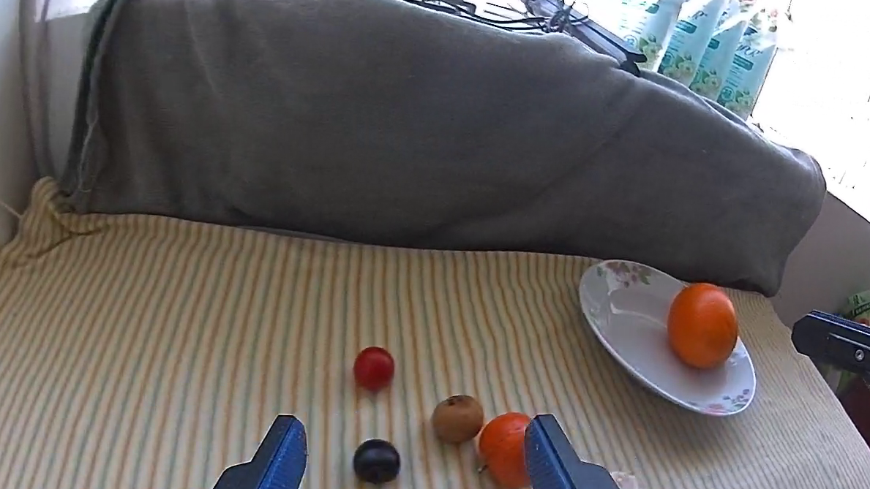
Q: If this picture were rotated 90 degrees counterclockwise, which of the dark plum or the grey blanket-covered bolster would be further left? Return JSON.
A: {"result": "the grey blanket-covered bolster"}
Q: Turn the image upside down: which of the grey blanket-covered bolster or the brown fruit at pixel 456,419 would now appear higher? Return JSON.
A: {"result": "the brown fruit"}
